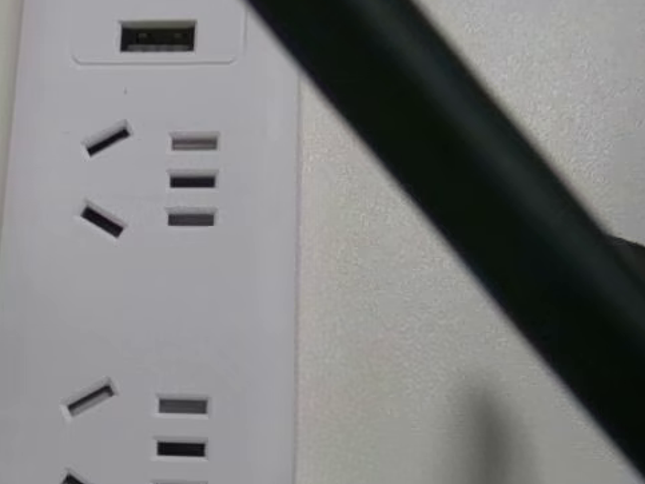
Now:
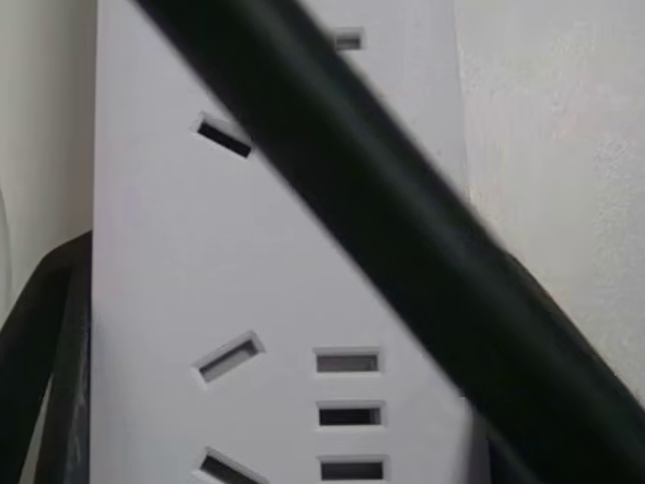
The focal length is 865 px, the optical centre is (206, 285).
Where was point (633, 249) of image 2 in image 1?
hidden
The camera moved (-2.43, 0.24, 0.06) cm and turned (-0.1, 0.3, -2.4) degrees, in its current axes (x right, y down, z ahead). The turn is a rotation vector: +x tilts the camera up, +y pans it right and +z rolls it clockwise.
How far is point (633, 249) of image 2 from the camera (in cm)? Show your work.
Match in image 1: hidden, so can't triangulate
Estimated depth ≈ 16.4 cm
